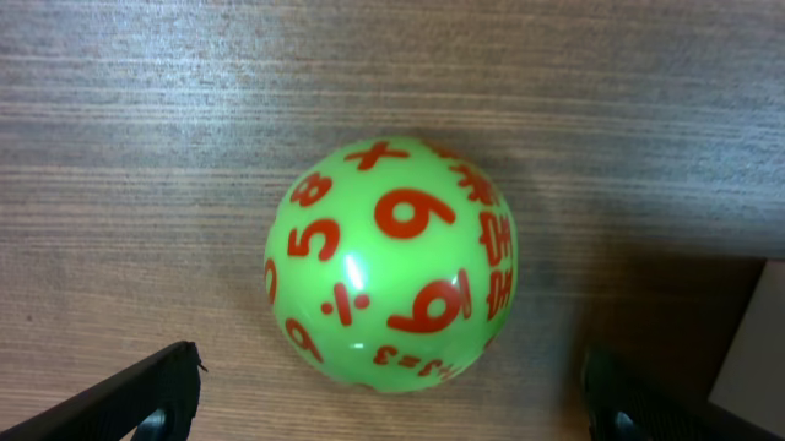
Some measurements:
### I'm wondering whether the green ball near <390, 252> is less wide than 1 inch. True or false?
False.

### Depth reading at the green ball near <390, 252>? Use a full sentence.
The z-distance from the camera to the green ball near <390, 252> is 3.0 inches.

